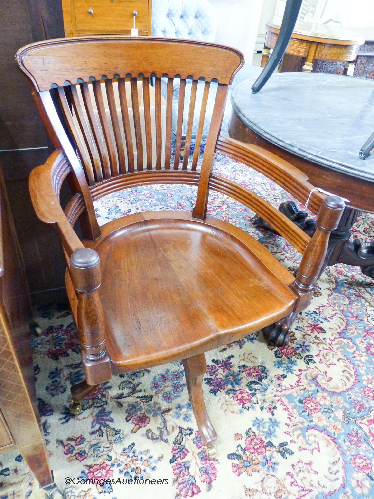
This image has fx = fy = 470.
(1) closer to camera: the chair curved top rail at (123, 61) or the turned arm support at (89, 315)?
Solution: The turned arm support
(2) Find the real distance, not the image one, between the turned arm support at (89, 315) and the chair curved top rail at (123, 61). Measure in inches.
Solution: 22.9 inches
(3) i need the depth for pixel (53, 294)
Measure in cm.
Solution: 141.6 centimetres
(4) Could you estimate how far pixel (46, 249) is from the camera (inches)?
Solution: 51.1 inches
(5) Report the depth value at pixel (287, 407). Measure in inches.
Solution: 49.2 inches
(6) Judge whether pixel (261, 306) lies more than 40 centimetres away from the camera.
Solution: Yes
